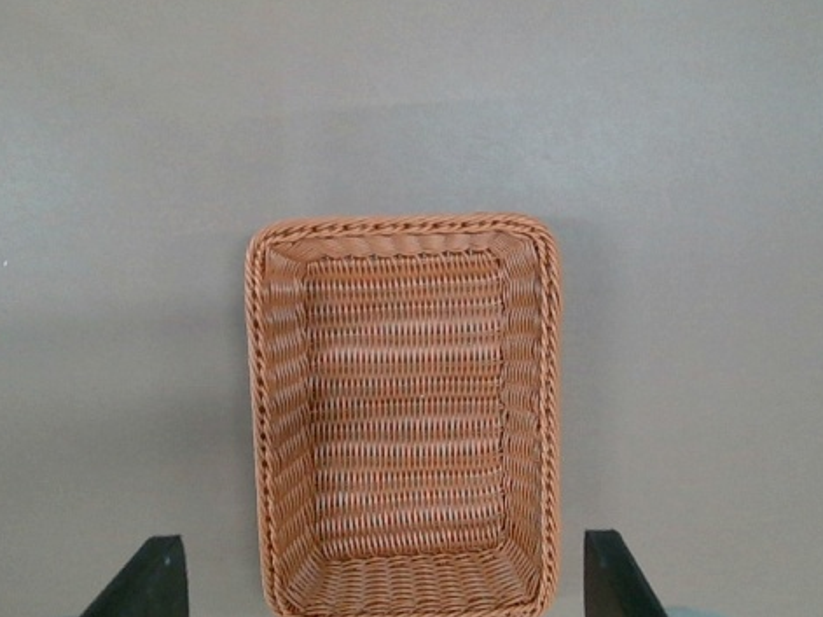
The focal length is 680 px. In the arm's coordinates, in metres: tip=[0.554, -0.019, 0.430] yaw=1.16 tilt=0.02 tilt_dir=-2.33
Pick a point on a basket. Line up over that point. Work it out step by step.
Basket: at (404, 331)
Spot straight below the gripper: (423, 315)
Offset right in the picture ≈ -0.016 m
Offset up in the picture ≈ -0.013 m
Picture right, in the arm's axes = (cos(yaw), sin(yaw)) = (cos(1.16), sin(1.16)) = (0.399, 0.917)
Picture up, in the arm's axes = (-sin(yaw), cos(yaw)) = (-0.917, 0.399)
Move = offset right * picture right + offset up * picture up = -0.016 * (0.399, 0.917) + (-0.013) * (-0.917, 0.399) = (0.006, -0.020) m
Goal = tip + move = (0.554, -0.019) + (0.006, -0.020) = (0.560, -0.039) m
Distance to move = sqrt(0.006^2 + (-0.020)^2) = 0.021 m
Lined up already (within 0.02 m)? 0.021 >= 0.02, so no
